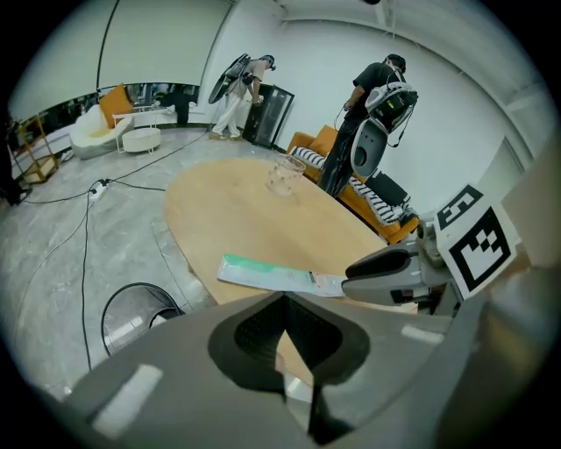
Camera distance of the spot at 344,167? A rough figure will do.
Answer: 102 centimeters.
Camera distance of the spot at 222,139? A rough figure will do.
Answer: 175 centimeters.
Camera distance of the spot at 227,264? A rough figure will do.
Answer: 18 centimeters.
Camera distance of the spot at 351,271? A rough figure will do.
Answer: 18 centimeters.
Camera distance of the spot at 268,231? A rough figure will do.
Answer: 25 centimeters.
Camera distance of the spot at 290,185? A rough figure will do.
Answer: 34 centimeters.
